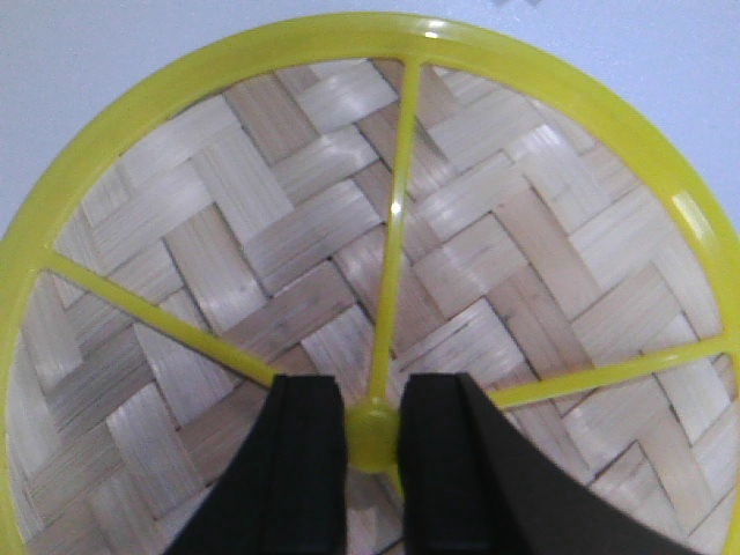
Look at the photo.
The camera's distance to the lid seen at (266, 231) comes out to 15.0 centimeters.
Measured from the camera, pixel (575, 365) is 14.5 centimeters away.
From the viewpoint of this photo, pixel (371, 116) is 16.1 centimeters away.
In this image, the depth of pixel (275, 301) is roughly 14.5 centimeters.
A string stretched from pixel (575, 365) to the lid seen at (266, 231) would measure 8.7 centimeters.
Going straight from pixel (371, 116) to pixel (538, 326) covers 7.3 centimeters.
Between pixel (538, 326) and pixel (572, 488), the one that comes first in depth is pixel (572, 488).
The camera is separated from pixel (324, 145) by 15.8 centimeters.
